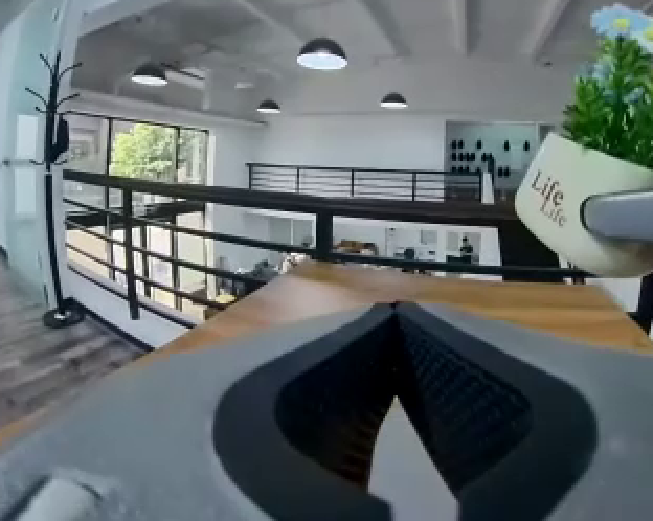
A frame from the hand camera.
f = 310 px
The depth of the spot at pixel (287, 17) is 14.4 feet.
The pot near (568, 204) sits 0.6 feet from the camera.
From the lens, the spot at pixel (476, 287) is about 3.1 feet away.
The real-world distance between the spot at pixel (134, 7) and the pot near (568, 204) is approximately 9.1 feet.
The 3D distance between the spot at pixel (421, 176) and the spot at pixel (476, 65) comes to 10.1 feet.
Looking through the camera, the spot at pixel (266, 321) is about 2.6 feet away.
